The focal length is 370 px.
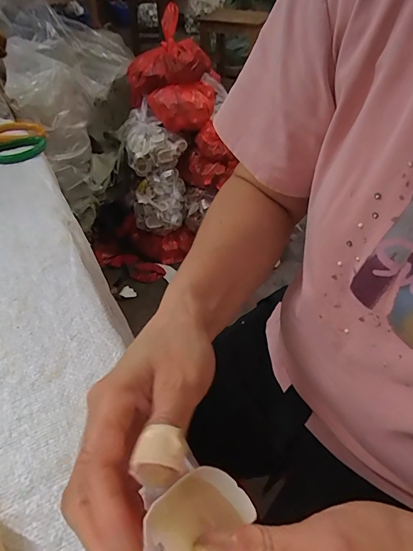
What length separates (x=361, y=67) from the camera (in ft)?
0.695

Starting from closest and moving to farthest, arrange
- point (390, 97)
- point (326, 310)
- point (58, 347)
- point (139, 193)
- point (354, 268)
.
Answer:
point (390, 97) → point (354, 268) → point (326, 310) → point (58, 347) → point (139, 193)

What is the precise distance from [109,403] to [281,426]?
223 millimetres

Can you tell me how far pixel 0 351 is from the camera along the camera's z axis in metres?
0.308

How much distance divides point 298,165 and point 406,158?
0.095 metres

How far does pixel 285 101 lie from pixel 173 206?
103.7cm

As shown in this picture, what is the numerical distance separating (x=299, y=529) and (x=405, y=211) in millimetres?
166

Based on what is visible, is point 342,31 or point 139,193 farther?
point 139,193

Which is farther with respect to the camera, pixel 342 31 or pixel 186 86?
pixel 186 86

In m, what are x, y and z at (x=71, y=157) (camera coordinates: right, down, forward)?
(-0.409, -0.358, 1.126)

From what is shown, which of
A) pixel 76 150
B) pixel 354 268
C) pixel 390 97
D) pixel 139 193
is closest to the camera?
pixel 390 97

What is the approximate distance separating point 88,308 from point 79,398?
84mm

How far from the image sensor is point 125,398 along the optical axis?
179 mm

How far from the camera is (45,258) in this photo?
37.6cm

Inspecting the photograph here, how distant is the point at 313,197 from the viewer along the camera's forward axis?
28.1cm

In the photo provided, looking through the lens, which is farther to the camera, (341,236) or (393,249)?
(341,236)

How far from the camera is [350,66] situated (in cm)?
21.7

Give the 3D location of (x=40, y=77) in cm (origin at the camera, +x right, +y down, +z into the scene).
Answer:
(-47.4, -56.5, 105.8)

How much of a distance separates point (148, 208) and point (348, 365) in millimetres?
1069

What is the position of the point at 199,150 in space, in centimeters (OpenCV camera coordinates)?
(-2.4, -42.0, 125.1)

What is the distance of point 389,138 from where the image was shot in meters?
0.206

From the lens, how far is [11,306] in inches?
13.32

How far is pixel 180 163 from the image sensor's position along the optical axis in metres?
1.306
